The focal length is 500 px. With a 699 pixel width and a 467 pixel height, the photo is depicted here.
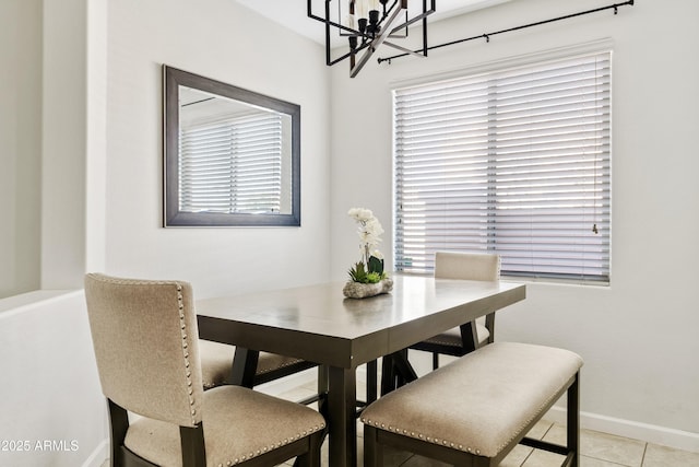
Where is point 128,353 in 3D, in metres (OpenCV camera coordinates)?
(-0.57, 0.31, 1.27)

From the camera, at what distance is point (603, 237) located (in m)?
2.86

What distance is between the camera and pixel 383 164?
3.70 metres

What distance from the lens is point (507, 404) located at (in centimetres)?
156

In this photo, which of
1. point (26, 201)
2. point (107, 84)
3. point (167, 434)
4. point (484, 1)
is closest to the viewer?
point (167, 434)

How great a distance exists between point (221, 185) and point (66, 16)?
1201mm

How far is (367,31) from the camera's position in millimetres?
1915

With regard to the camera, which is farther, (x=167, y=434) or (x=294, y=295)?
(x=294, y=295)

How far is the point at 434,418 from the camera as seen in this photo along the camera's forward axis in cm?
147

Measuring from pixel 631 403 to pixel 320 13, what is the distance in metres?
2.99

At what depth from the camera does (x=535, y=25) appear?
118 inches

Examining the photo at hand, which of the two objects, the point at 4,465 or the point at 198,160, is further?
the point at 198,160

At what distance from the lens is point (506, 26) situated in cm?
313

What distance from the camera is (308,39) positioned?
373cm

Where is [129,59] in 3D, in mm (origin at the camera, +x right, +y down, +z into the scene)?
(-1125, -888, 2531)

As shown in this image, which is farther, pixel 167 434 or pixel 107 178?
pixel 107 178

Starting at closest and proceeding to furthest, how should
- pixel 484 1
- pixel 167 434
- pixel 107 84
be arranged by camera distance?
pixel 167 434, pixel 107 84, pixel 484 1

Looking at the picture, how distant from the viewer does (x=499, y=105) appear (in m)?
3.21

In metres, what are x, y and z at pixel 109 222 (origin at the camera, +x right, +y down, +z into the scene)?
(-1.18, -0.05, 2.45)

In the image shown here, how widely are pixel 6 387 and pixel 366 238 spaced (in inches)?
53.6

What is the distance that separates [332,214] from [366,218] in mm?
1865

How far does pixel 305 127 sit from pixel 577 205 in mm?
1952

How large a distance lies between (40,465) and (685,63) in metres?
3.39
